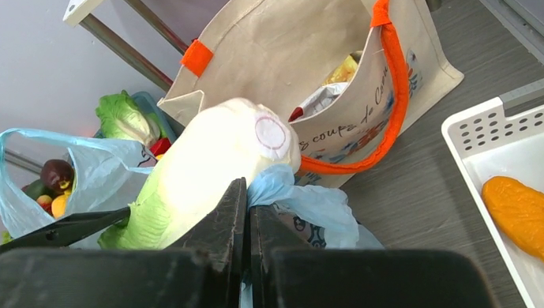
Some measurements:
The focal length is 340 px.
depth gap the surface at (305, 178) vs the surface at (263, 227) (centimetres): 37
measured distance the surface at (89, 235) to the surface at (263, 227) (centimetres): 27
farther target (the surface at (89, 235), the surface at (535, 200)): surface at (535, 200)
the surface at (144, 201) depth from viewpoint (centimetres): 30
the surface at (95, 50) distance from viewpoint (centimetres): 76
